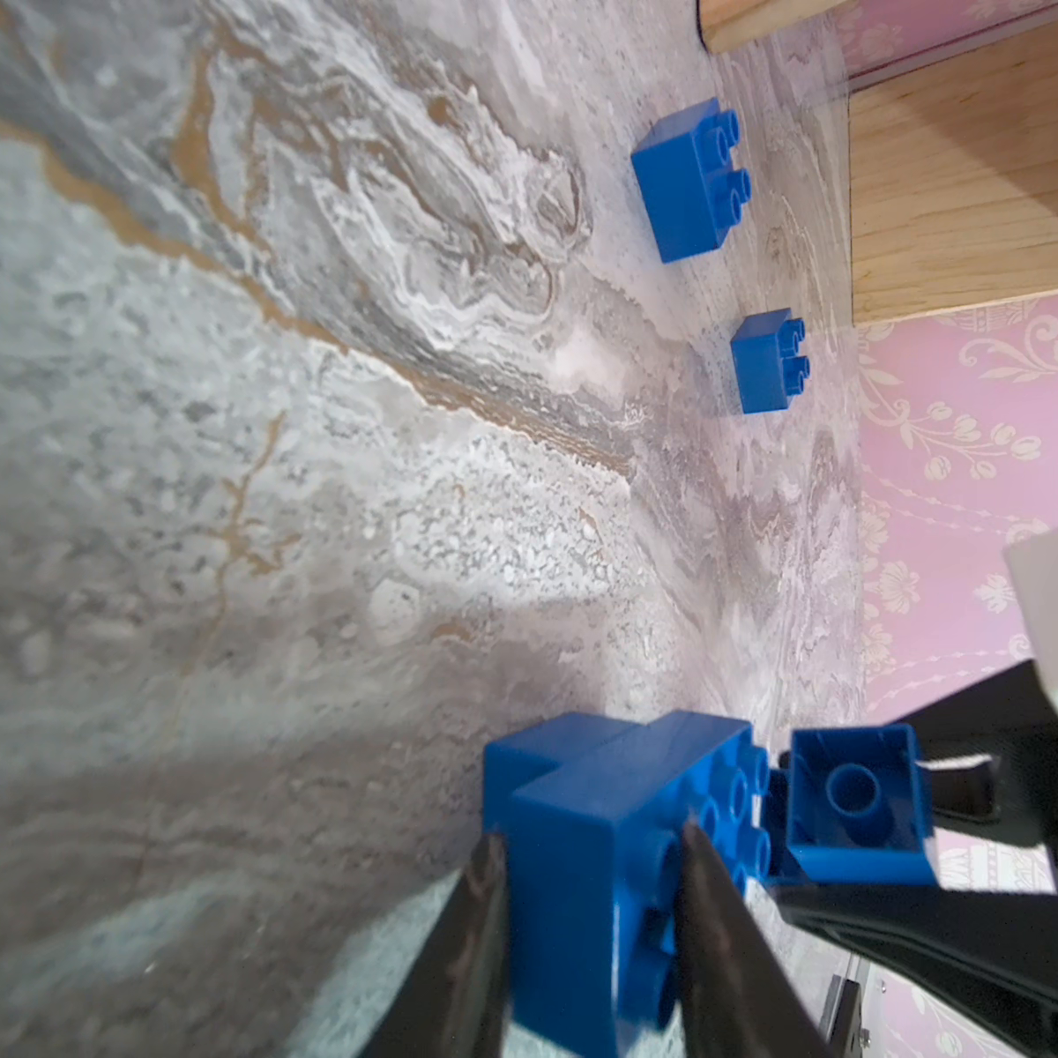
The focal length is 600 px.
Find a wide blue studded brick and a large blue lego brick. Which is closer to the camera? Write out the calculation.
Wide blue studded brick: pixel (844, 813), depth ≈ 14.7 cm
Large blue lego brick: pixel (697, 192), depth ≈ 17.4 cm
Compare the depths: 14.7 < 17.4
Closer: wide blue studded brick
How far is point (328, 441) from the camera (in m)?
0.09
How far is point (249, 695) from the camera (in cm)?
7.7
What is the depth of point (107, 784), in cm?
6.4
